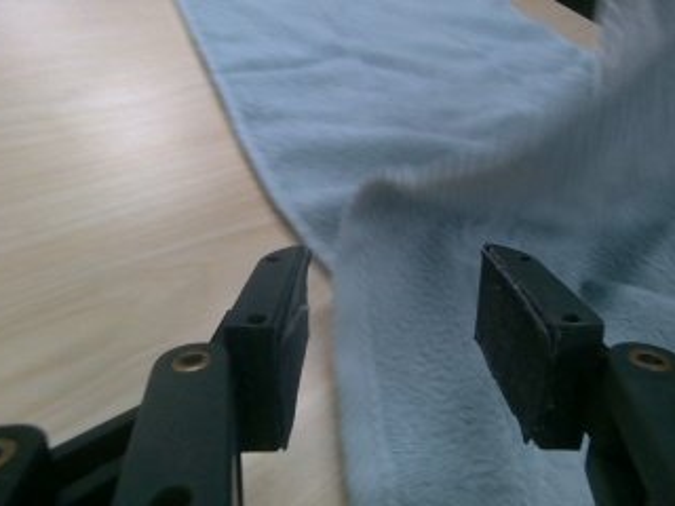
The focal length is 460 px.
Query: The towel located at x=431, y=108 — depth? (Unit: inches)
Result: Roughly 12 in.
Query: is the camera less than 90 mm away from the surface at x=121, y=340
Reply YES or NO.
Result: NO
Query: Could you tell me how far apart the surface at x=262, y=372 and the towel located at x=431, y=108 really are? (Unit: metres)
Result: Just about 0.27 m.
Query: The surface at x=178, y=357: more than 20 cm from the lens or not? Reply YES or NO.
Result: NO
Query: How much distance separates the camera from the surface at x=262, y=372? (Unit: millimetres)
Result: Approximately 75 mm.
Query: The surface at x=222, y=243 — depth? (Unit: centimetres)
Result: Its depth is about 19 cm.
